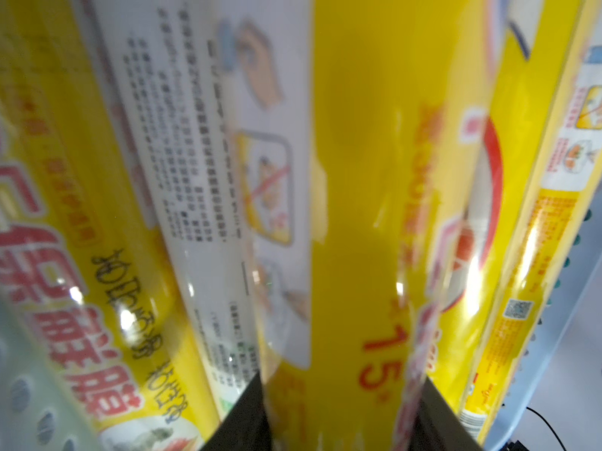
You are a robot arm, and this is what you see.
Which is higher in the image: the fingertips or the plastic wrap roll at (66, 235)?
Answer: The plastic wrap roll at (66, 235).
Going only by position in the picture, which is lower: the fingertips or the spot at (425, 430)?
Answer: The spot at (425, 430).
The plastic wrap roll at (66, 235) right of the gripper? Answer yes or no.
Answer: No.
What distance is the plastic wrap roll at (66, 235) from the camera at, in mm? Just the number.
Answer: 61
